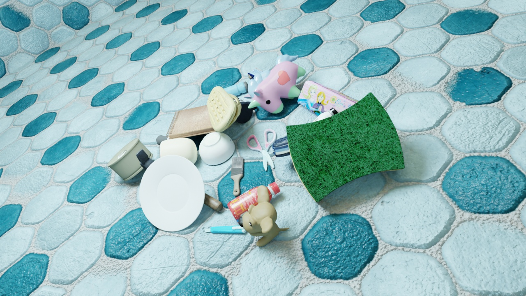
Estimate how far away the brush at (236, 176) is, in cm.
109.1
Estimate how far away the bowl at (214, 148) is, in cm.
117.7
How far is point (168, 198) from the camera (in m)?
1.033
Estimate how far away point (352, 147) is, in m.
0.881
